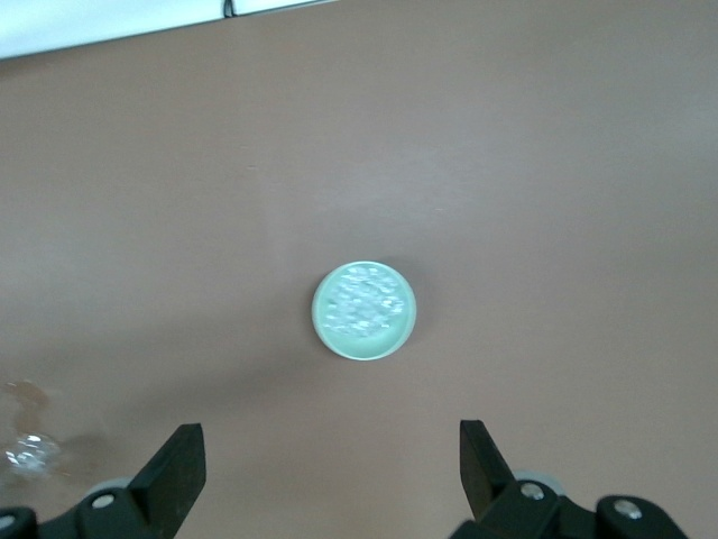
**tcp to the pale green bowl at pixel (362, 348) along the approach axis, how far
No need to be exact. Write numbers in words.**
Four hundred twenty-nine millimetres

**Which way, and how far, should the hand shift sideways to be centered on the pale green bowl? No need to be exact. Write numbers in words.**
Seventeen millimetres right

